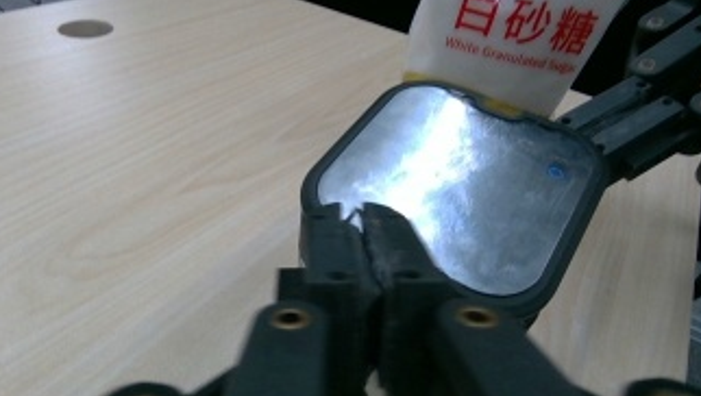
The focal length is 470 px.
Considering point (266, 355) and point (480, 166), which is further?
point (480, 166)

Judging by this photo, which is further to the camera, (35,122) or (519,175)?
(35,122)

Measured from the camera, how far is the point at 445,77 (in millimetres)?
275

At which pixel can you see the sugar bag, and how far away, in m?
(510, 22), 0.253 m

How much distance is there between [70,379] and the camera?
0.559 ft

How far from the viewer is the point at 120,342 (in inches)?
7.33

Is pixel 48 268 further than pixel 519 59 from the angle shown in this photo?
No

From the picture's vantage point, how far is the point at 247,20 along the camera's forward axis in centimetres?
50.0

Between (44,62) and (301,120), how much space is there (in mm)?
213

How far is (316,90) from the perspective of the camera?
1.292ft

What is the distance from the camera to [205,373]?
0.182 metres

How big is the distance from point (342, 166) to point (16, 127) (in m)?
0.250

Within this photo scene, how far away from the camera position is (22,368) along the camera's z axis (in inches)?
6.69

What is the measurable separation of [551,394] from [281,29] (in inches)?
19.23

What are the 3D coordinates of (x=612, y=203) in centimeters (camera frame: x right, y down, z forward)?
(17.4, 0.4, 32.7)

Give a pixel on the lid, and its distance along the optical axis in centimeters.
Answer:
(464, 192), 14.5 centimeters

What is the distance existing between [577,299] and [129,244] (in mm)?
230

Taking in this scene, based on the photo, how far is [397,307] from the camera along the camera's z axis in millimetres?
79

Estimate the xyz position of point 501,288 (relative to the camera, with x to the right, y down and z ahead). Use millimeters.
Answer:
(35, 21, 112)
